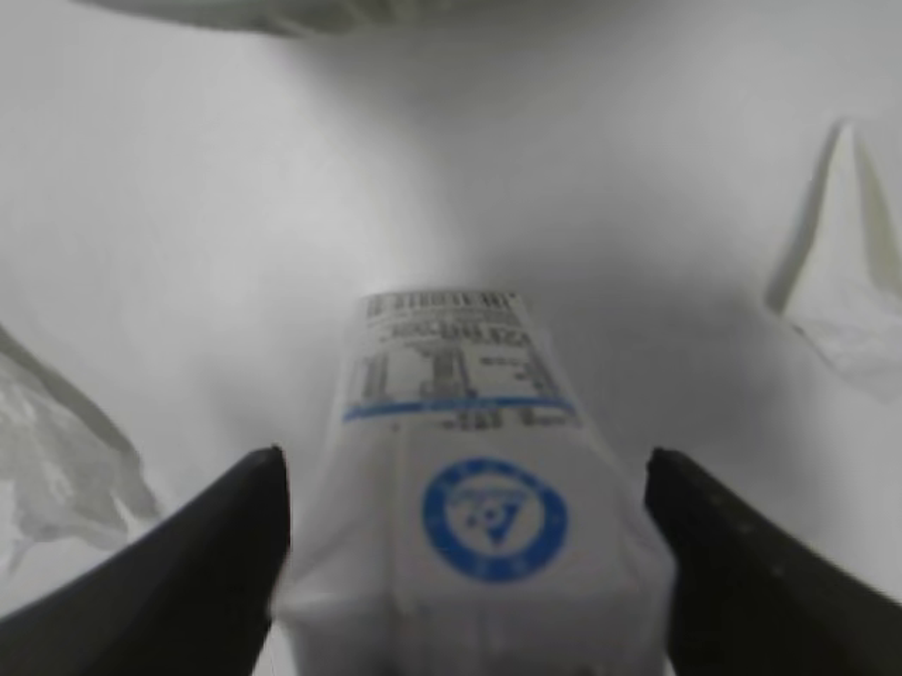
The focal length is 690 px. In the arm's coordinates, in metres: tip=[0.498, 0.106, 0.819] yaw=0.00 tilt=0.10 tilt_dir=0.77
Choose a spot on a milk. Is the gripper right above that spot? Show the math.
Milk: pixel (472, 479)
Spot straight below the gripper: (448, 380)
Error right in the image: about -0.003 m
Error up in the image: about 0.027 m (measured in the arm's xy plane; from this camera angle, the point appears below the landing spot)
Image right, in the arm's axes = (cos(yaw), sin(yaw)) = (cos(0.00), sin(0.00)) = (1.000, 0.000)
Image up, in the arm's axes = (-sin(yaw), cos(yaw)) = (0.000, 1.000)
Move = error right * image right + error up * image up = -0.003 * (1.000, 0.000) + 0.027 * (0.000, 1.000) = (-0.003, 0.027) m
Goal = tip + move = (0.498, 0.106) + (-0.003, 0.027) = (0.495, 0.133) m
Length of the move = sqrt((-0.003)^2 + 0.027^2) = 0.027 m
Lined up (within 0.02 m)? 0.027 >= 0.02, so no
